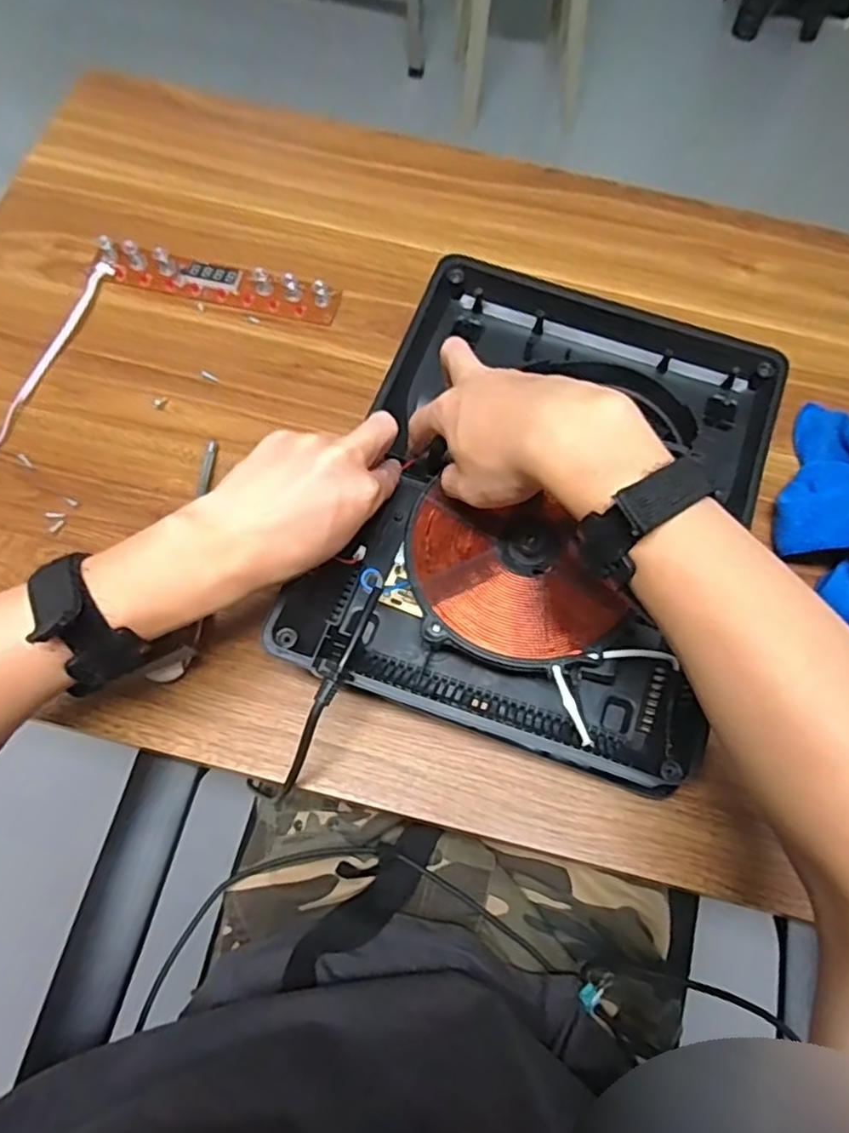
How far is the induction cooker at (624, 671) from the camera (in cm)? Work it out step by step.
Edges: (618, 304), (470, 730)
Actual size ~ 31.8 cm
Size in the image = sqrt((618 - 470)**2 + (730 - 304)**2) = 451 px
Focal length ~ 670 px
Depth = focal length * actual size / size in the image = 670 * 31.8 / 451 = 47.2 cm
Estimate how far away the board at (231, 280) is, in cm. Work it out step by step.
Edges: (95, 259), (338, 306)
Actual size ~ 20.5 cm
Size in the image = sqrt((338 - 95)**2 + (306 - 259)**2) = 248 px
Depth = focal length * actual size / size in the image = 670 * 20.5 / 248 = 55.4 cm
